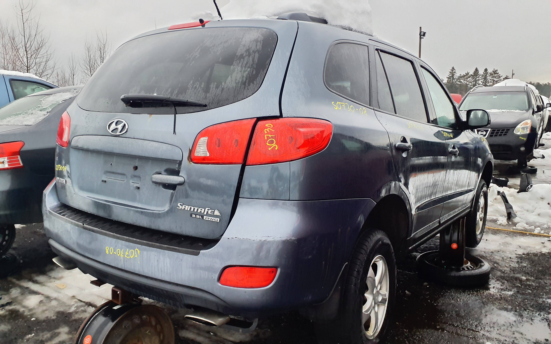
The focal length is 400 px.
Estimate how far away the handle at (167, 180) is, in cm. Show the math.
Edges: (151, 178), (184, 180)
Real size ~ 14.2 cm
Size in pixels = sqrt((184 - 151)**2 + (180 - 178)**2) = 33 px
Depth = focal length * real size / size in pixels = 400 * 14.2 / 33 = 172.1 cm
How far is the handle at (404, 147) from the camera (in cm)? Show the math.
Edges: (395, 146), (412, 147)
Real size ~ 8.6 cm
Size in pixels = sqrt((412 - 395)**2 + (147 - 146)**2) = 17 px
Depth = focal length * real size / size in pixels = 400 * 8.6 / 17 = 202.4 cm
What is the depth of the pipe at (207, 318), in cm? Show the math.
Edges: (189, 313), (227, 322)
Real size ~ 15.3 cm
Size in pixels = sqrt((227 - 189)**2 + (322 - 313)**2) = 39 px
Depth = focal length * real size / size in pixels = 400 * 15.3 / 39 = 156.9 cm
